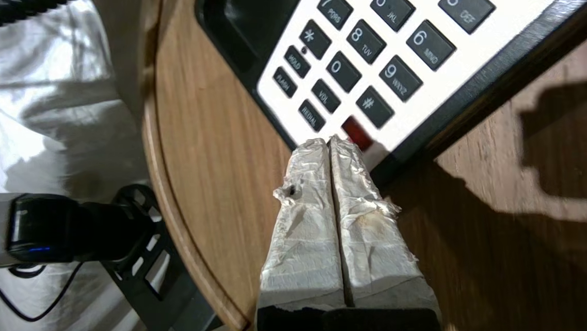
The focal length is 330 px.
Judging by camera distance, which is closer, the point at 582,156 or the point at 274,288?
the point at 274,288

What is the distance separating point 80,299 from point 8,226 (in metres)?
0.43

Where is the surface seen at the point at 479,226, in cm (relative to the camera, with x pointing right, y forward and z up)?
(8.4, 14.7, -2.8)

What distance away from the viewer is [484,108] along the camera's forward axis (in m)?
0.14

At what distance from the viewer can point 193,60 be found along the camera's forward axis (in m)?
0.26

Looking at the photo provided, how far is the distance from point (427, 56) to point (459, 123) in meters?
0.03

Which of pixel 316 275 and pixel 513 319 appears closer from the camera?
pixel 316 275

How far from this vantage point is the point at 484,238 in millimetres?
146

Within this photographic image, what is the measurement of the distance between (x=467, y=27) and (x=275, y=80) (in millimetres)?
90

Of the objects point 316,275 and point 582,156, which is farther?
point 582,156

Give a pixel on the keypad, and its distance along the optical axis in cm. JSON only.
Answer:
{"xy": [369, 59], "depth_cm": 12.8}

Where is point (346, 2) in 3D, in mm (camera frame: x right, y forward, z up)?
(21, 129, 63)

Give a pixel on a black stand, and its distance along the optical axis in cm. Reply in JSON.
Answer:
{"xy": [143, 250], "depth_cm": 53.2}

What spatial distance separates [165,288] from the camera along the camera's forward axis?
0.51m

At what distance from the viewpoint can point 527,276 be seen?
13.7cm

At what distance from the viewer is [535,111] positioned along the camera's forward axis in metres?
0.13

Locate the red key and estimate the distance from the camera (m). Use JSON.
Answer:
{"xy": [358, 134], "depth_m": 0.139}

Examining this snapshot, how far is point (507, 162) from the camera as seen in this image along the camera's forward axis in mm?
137

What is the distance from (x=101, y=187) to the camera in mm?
588

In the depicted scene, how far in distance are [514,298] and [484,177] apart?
0.05 m
